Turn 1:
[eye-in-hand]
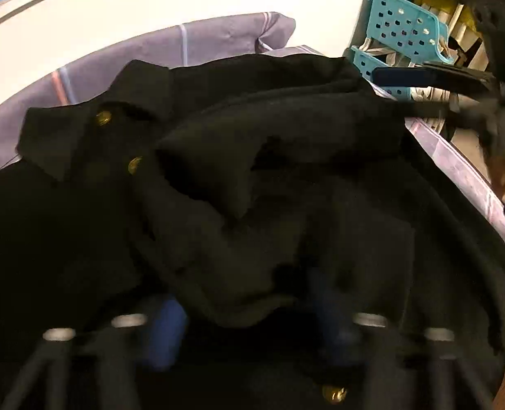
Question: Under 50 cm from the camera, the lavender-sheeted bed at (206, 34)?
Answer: yes

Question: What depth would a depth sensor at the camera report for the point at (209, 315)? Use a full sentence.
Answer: The distance from the camera to the point at (209, 315) is 8.6 cm.

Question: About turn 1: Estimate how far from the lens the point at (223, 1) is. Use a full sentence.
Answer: The point at (223, 1) lies at roughly 24.4 cm from the camera.

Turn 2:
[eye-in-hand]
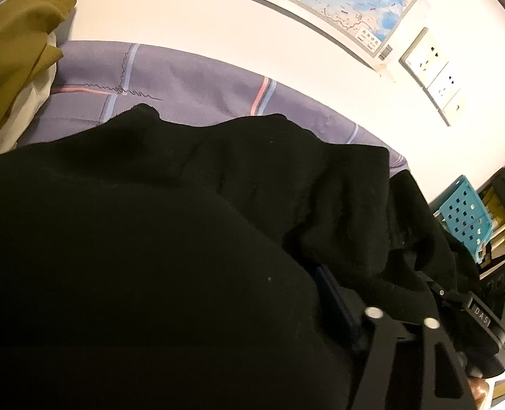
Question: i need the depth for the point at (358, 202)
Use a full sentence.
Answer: From the look of it, the point at (358, 202) is 13.7 cm from the camera.

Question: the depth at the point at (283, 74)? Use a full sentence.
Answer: From where the picture was taken, the point at (283, 74) is about 25.0 cm away.

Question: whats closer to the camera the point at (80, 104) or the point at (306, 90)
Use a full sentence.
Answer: For the point at (80, 104) versus the point at (306, 90), closer to the camera is the point at (80, 104).

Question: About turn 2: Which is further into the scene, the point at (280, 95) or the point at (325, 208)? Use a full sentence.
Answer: Between the point at (280, 95) and the point at (325, 208), the more distant from the lens is the point at (280, 95).

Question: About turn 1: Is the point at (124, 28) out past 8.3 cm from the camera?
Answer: yes

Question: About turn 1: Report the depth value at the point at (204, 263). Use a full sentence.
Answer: Relative to the camera, the point at (204, 263) sits at a depth of 9.5 cm.

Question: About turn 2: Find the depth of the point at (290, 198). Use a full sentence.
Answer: The camera sees the point at (290, 198) at a depth of 14.1 cm.

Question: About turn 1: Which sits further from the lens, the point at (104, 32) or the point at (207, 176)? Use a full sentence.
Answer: Of the two, the point at (207, 176) and the point at (104, 32), the farther is the point at (104, 32).

